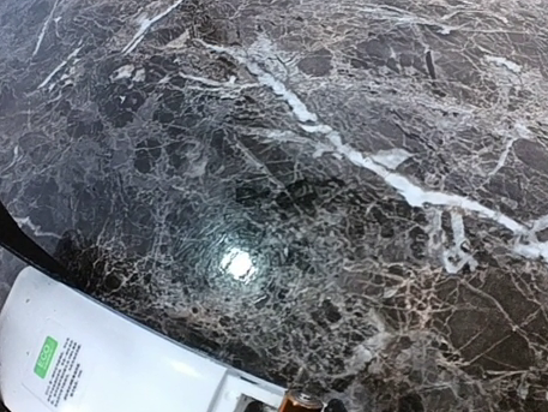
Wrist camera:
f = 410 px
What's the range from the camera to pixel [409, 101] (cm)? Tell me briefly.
Pixel [409, 101] has a depth from the camera of 14.9cm.
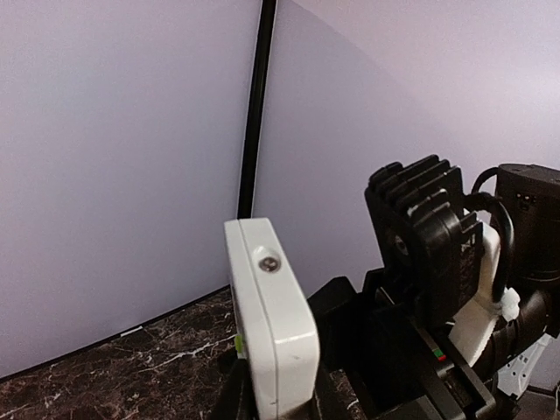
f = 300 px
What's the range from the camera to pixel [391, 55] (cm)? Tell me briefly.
Pixel [391, 55] has a depth from the camera of 59.5cm.
